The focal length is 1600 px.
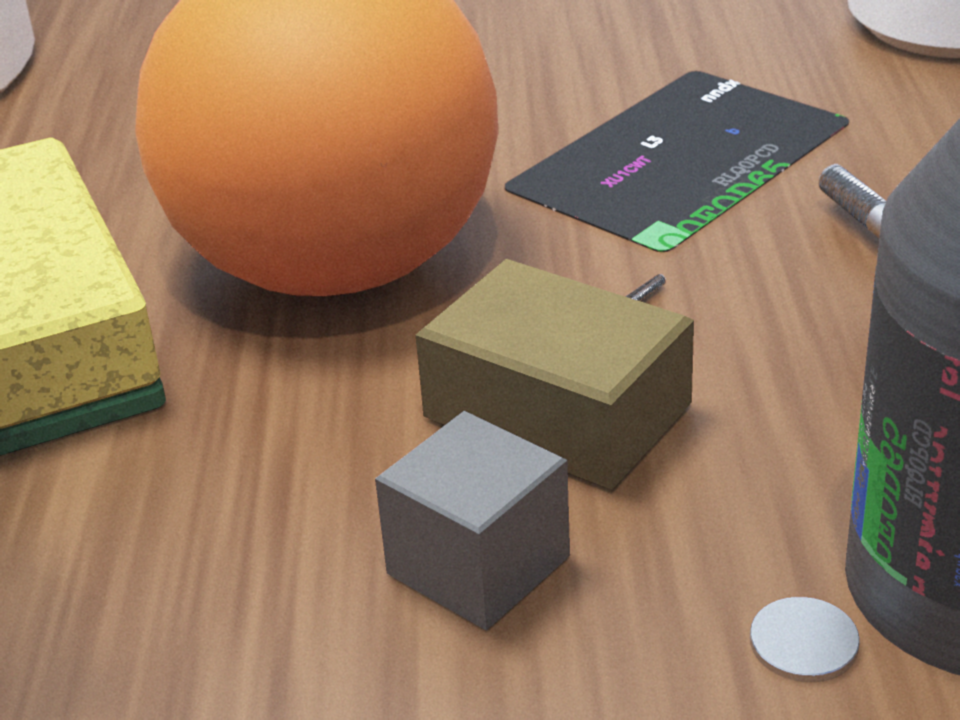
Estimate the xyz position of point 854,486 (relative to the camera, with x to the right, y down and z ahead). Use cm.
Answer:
(6.7, 2.3, 28.5)

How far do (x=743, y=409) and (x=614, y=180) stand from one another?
101 mm

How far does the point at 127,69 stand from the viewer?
49.3 centimetres

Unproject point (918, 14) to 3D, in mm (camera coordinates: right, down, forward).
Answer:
(126, -99, 458)

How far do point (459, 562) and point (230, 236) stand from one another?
10.4 centimetres

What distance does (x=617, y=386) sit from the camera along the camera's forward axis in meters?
0.31

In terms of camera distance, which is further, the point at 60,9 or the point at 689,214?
the point at 60,9

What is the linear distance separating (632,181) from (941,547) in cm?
17.7

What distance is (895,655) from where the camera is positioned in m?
0.28

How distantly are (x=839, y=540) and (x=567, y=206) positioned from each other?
5.36 inches

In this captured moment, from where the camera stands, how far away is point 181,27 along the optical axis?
348 millimetres

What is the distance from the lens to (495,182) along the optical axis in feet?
1.39

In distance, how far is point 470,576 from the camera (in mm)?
284

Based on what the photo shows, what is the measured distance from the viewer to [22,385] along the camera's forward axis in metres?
0.33

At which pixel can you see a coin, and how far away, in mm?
[804, 639], 282 mm

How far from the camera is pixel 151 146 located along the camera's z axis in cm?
35.3

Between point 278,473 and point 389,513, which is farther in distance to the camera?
point 278,473

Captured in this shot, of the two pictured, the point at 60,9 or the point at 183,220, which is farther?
the point at 60,9
